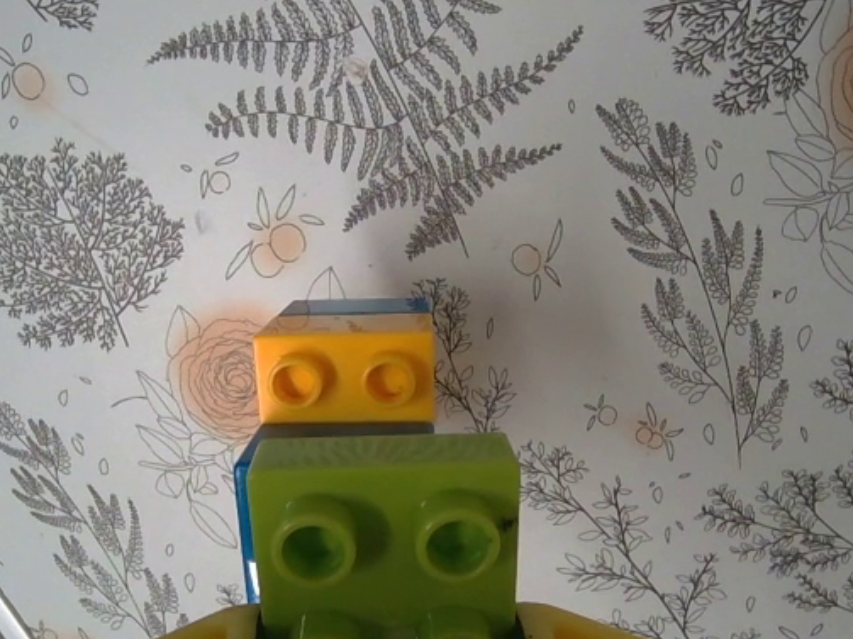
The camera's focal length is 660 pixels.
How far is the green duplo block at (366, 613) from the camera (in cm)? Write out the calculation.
Physical size ≈ 3.2 cm
Edge pixels: (262, 613), (514, 613)
Size in the image = 514 - 262 = 252 px
Distance from the camera = focal length × physical size / size in the image = 660 × 3.2 / 252 = 8.4 cm
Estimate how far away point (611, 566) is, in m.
0.209
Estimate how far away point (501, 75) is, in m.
0.171
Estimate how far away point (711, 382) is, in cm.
19.0
